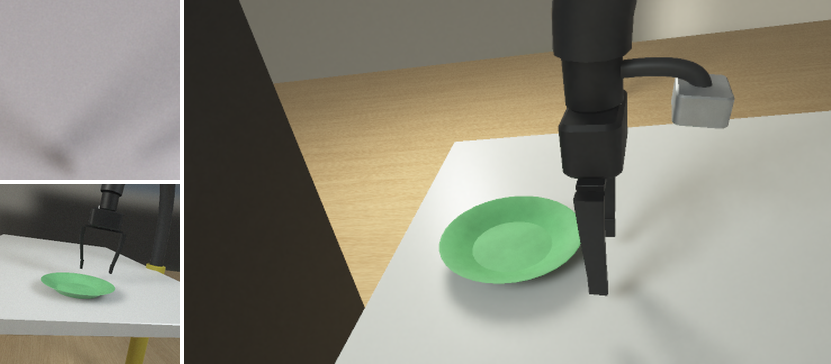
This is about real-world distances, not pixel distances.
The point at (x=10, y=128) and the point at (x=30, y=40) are 8.5 cm apart.
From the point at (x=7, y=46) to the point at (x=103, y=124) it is 11.7 cm.
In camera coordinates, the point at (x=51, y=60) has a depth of 19.1 cm.
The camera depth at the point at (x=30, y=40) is 19.0 cm.
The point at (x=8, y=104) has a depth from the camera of 18.3 cm.
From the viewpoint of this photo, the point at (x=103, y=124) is 19.3 cm away.
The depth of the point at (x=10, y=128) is 18.2 cm.
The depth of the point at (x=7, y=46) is 18.7 cm.
